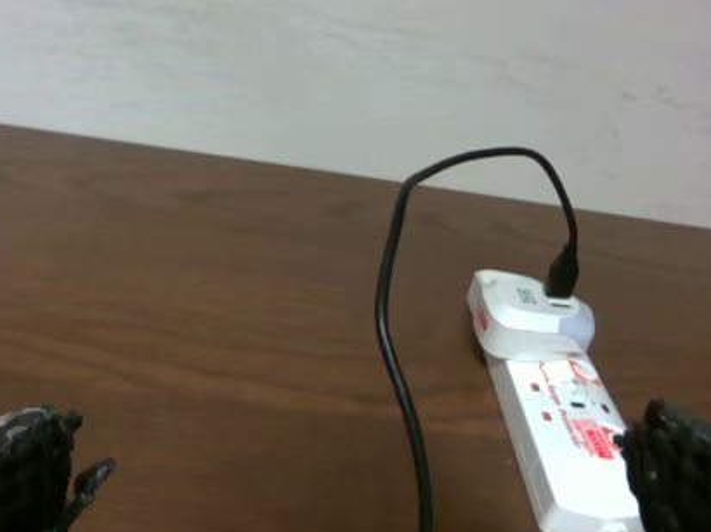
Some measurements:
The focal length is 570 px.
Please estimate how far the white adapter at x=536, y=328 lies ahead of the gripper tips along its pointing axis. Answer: 22 cm.
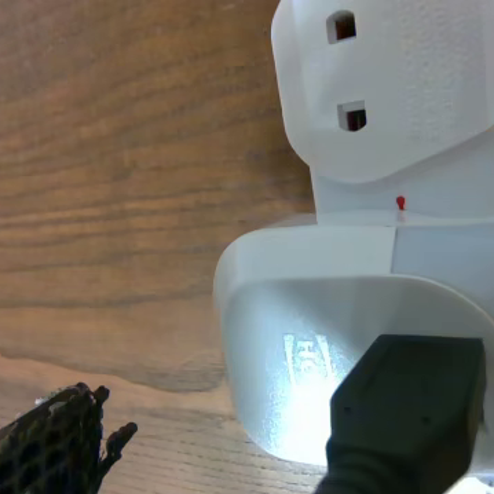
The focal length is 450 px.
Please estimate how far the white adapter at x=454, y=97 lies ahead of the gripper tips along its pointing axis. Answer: 2 cm.
